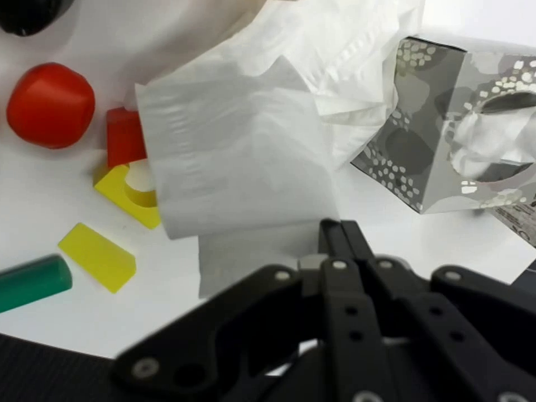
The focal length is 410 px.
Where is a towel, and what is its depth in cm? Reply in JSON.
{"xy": [238, 157], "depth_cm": 16.9}
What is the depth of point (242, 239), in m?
0.174
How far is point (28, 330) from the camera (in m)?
0.373
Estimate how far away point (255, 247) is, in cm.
17.3
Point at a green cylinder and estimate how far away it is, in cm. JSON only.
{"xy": [27, 283], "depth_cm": 33.1}
